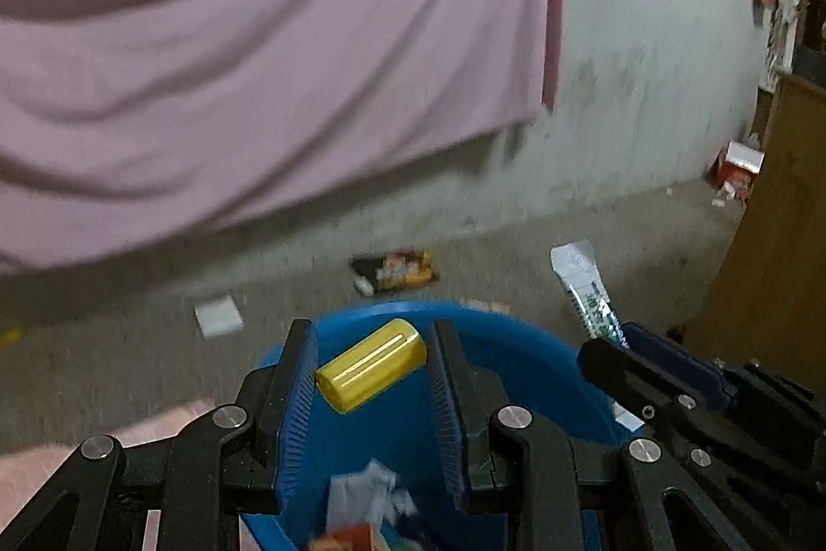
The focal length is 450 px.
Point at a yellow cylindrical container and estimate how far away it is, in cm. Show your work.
Pixel: (371, 374)
Edge pixels: (324, 398), (419, 334)
Apparent span = sqrt((419 - 324)^2 + (398 - 334)^2) = 115 px
Real span: about 3.2 cm
Distance = focal length * real span / apparent span = 450 * 3.2 / 115 = 12.5 cm
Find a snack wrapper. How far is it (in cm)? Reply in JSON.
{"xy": [394, 270], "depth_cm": 115.4}
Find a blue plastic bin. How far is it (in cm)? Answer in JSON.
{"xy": [517, 384], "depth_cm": 33.4}
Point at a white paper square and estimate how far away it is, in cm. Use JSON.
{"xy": [219, 317], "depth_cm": 95.8}
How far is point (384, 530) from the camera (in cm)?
39.1
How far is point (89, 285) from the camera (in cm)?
87.8
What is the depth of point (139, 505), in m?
0.064
